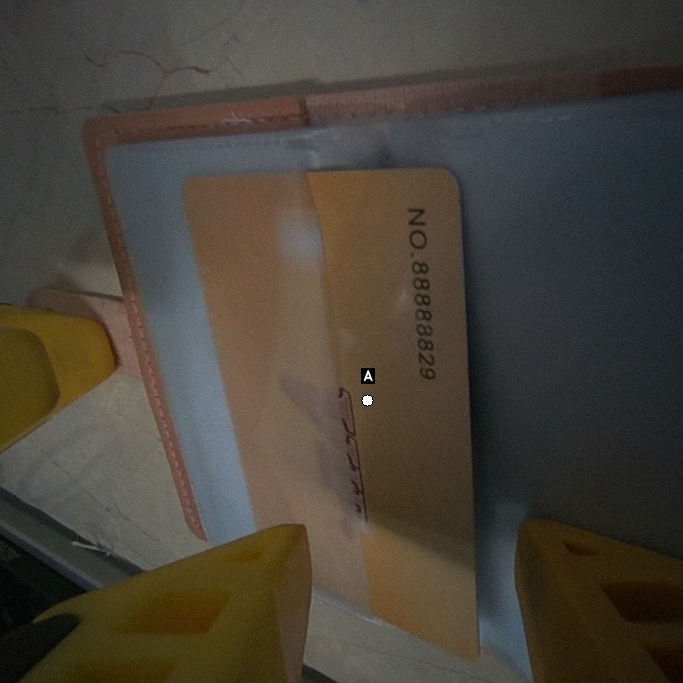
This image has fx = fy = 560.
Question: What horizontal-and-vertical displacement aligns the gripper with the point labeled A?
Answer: left 0.8 centimeters, then up 2.4 centimeters

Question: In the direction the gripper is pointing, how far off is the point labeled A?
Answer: 1.0 centimeters

